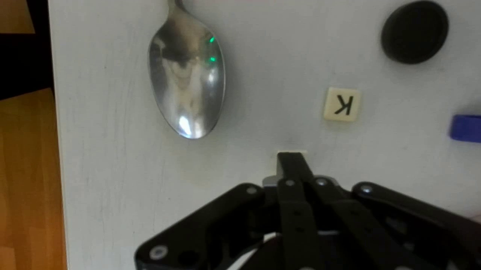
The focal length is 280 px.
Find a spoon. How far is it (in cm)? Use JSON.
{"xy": [188, 75], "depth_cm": 13.6}
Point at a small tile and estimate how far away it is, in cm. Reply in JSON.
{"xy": [292, 151], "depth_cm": 17.2}
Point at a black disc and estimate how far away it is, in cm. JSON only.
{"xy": [415, 32], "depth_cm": 14.3}
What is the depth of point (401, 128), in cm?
16.7
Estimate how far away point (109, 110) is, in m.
0.164
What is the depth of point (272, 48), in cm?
15.1
